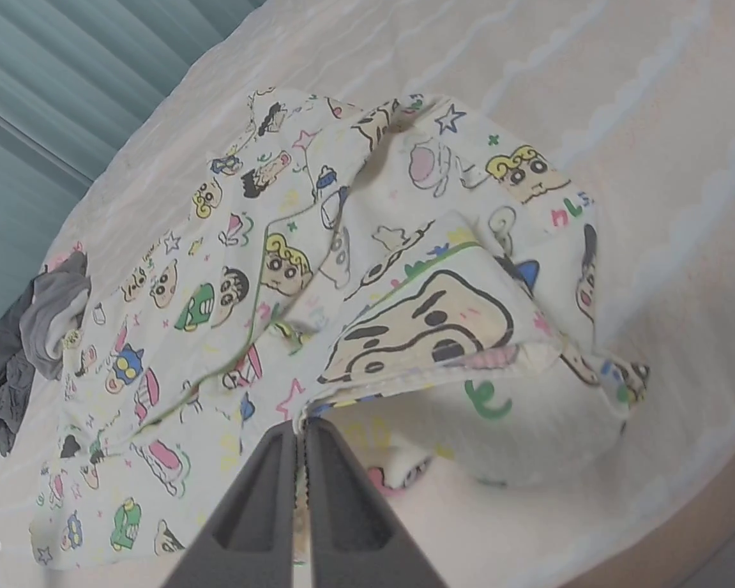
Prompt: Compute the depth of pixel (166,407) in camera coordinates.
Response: Pixel (166,407) sits 22.8 cm from the camera.

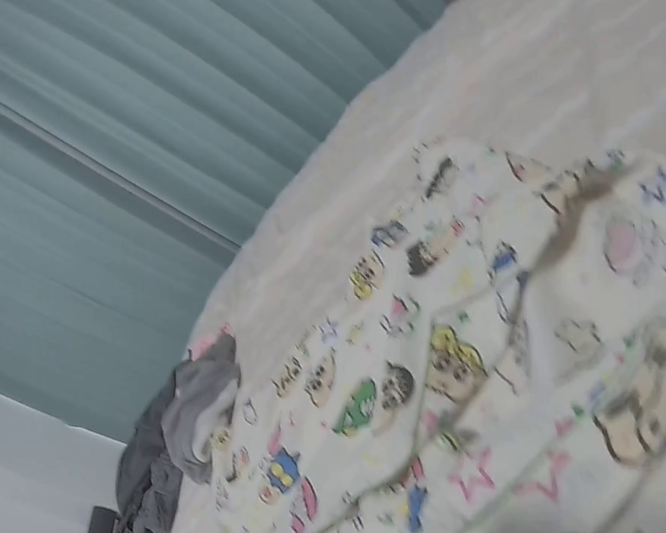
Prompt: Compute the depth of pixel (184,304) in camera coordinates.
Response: Pixel (184,304) sits 196.0 cm from the camera.

